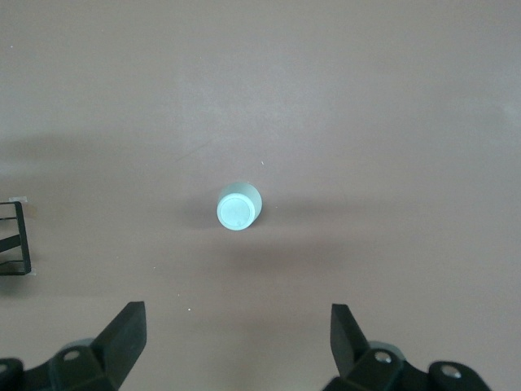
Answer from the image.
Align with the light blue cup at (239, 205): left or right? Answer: Left.
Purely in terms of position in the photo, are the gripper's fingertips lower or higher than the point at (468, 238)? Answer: Lower.
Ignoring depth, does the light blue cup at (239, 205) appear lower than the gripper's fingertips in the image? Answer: No.
